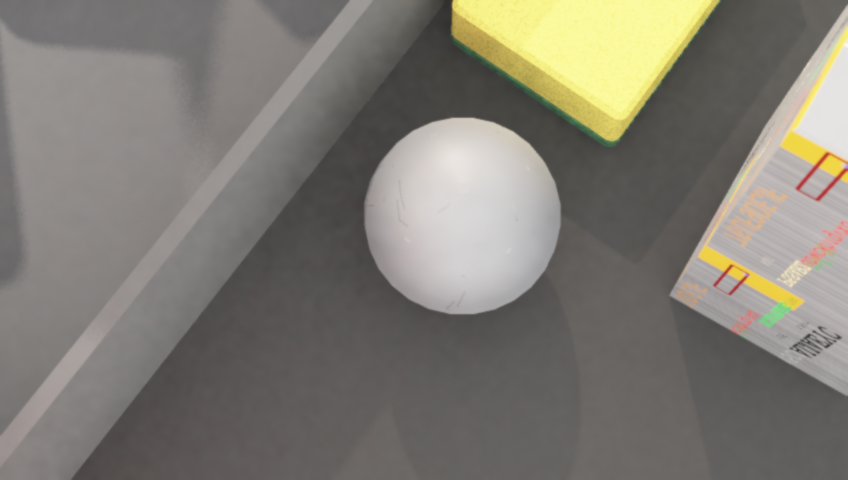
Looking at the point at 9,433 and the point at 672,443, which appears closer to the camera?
the point at 9,433

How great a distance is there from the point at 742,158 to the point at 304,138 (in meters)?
0.162

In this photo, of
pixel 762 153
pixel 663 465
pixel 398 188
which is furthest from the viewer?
pixel 663 465

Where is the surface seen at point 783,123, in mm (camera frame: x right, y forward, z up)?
(99, 396, 32)

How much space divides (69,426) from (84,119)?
4.95 inches

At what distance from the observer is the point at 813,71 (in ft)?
1.296

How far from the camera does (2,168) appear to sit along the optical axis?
1.720ft

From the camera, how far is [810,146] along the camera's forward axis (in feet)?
1.108

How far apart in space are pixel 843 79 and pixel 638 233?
18.6 cm

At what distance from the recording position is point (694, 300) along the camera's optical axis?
0.501 metres

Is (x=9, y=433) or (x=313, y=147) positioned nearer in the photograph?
(x=9, y=433)

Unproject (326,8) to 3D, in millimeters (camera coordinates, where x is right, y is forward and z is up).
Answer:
(-37, 539, 87)

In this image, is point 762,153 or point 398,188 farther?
point 398,188

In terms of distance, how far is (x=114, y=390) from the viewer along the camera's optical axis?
47.9 centimetres

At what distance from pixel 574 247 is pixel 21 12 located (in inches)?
8.88

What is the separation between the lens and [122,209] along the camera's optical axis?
20.47 inches

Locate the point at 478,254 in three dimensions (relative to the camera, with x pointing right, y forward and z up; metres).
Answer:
(0.017, 0.456, -0.005)

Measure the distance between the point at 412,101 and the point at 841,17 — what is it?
0.173 meters

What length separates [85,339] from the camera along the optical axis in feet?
1.427

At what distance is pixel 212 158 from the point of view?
52.5 cm

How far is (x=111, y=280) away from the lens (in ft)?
1.684

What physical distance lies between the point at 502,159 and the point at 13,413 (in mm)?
195

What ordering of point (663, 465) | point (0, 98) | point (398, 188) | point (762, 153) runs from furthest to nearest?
point (0, 98)
point (663, 465)
point (398, 188)
point (762, 153)
